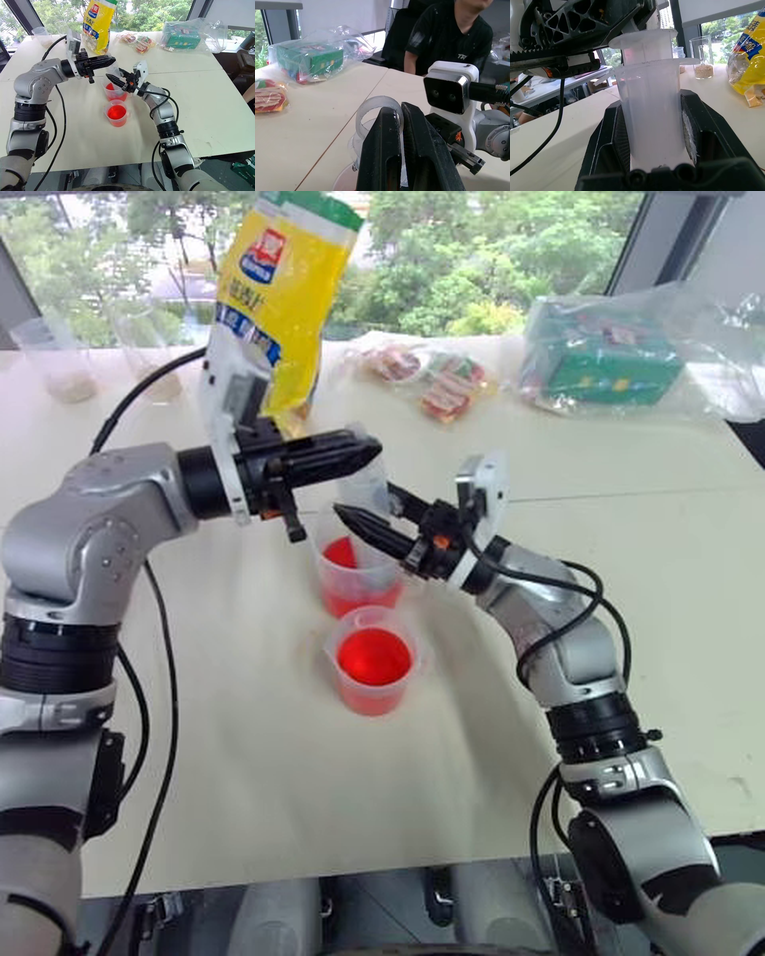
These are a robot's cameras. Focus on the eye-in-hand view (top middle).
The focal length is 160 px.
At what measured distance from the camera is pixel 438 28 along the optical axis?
2.878ft

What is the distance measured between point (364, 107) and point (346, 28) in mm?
602

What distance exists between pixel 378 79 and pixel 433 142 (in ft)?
1.716

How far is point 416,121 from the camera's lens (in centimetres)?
7.4

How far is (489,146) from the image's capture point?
0.215 m

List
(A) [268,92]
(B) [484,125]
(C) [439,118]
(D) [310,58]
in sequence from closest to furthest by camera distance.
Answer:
1. (C) [439,118]
2. (B) [484,125]
3. (A) [268,92]
4. (D) [310,58]

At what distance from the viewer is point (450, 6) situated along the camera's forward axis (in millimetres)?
859

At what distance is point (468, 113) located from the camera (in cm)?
15.3

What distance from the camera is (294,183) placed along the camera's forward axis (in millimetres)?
230

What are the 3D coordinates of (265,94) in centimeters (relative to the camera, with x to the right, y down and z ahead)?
(-25.2, -0.5, 33.3)

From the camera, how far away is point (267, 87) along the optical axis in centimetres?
35.4

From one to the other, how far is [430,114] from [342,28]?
0.563 m

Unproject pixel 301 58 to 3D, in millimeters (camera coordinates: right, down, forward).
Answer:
(-225, -105, 429)

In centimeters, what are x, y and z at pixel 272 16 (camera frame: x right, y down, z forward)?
(-50.3, -36.6, 70.5)

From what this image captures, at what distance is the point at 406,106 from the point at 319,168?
0.752ft

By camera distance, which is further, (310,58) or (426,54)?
(426,54)

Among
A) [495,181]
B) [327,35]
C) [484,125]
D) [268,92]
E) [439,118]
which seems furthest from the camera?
[327,35]

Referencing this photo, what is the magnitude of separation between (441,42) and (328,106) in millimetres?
755

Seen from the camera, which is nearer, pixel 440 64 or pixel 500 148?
pixel 440 64

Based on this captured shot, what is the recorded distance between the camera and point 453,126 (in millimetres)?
150

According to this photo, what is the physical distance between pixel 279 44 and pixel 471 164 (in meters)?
0.562

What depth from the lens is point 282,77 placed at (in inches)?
18.99

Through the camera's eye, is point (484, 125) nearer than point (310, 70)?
Yes
